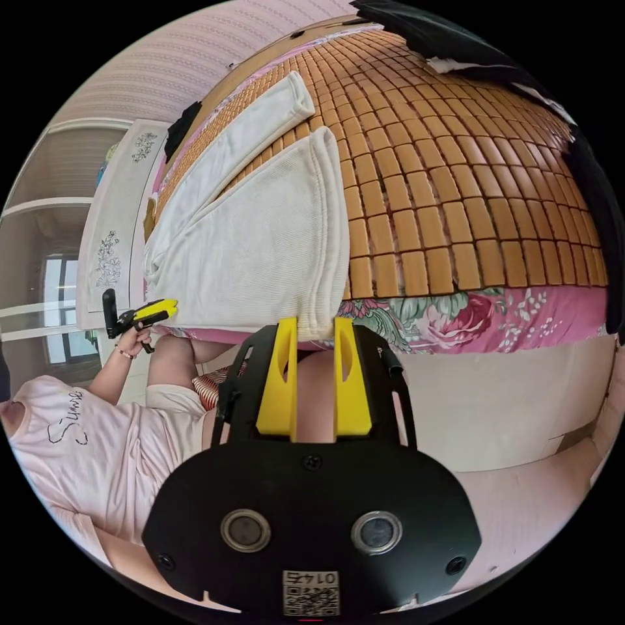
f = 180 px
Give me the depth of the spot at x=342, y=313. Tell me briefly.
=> Looks like 187 mm.
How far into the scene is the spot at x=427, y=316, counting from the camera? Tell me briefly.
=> Approximately 144 mm.
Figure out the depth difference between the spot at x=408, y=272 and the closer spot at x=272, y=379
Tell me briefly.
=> Close to 65 mm.
